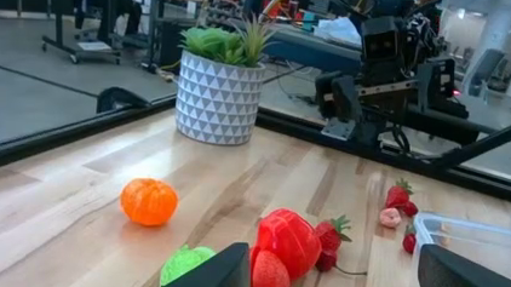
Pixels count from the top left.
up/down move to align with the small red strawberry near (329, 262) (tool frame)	144mm down.
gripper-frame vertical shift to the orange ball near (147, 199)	78mm down.
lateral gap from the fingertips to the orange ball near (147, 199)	156mm left.
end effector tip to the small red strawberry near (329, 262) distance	287mm.
